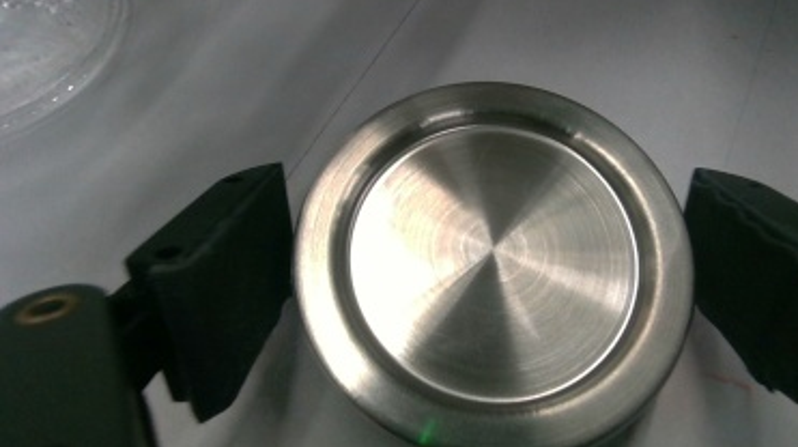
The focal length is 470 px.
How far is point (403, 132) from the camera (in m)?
0.091
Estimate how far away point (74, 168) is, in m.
0.108
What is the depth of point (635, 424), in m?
0.091
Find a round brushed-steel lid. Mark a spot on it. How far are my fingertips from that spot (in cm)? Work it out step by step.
Where the fingertips would meet: pixel (476, 214), depth ≈ 10.8 cm
Round brushed-steel lid: pixel (495, 280), depth ≈ 8.3 cm
Ahead = object depth − fingertip depth = 8.3 − 10.8 = -2.5 cm
Right of the fingertips ≈ 0.2 cm
Down from the fingertips ≈ 1.3 cm
Distance = √(ahead² + right² + down²) = √((-2.5)² + 0.2² + 1.3²) = 2.8 cm
